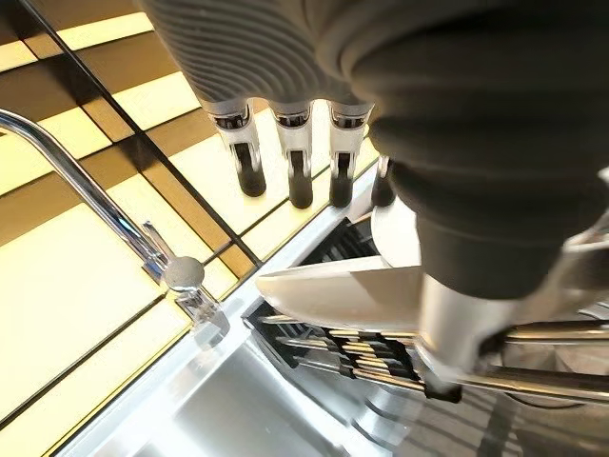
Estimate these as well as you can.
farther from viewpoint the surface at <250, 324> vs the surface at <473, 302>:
the surface at <250, 324>
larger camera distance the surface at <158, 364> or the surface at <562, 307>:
the surface at <158, 364>
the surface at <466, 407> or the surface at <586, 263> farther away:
the surface at <466, 407>
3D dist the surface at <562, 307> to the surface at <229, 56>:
5.1 inches
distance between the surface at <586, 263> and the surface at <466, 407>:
11.8 inches
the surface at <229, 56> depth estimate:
3.0 inches
